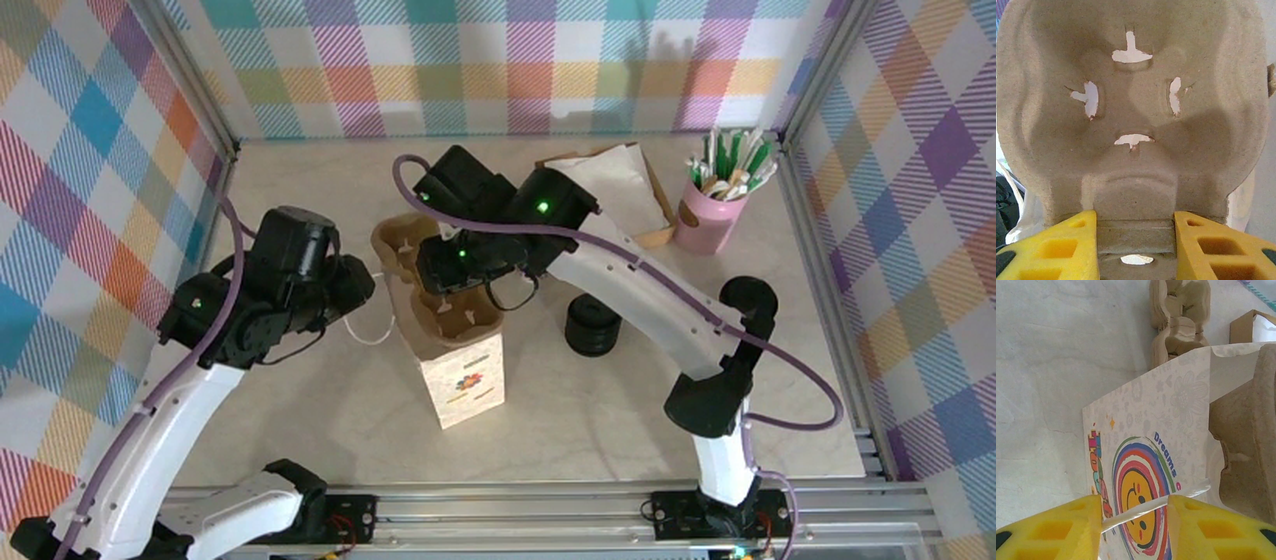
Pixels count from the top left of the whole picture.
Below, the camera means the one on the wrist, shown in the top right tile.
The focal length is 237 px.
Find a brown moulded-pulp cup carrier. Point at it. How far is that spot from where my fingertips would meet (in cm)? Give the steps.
Where the fingertips would meet: pixel (1137, 225), depth ≈ 9.3 cm
Brown moulded-pulp cup carrier: pixel (1130, 94), depth ≈ 13.2 cm
Ahead = object depth − fingertip depth = 13.2 − 9.3 = 3.9 cm
Right of the fingertips ≈ -0.3 cm
Down from the fingertips ≈ -5.9 cm
Distance = √(ahead² + right² + down²) = √(3.9² + (-0.3)² + (-5.9)²) = 7.1 cm
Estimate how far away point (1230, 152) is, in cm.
9.2
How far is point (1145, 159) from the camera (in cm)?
10.3
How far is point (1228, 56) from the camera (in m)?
0.093
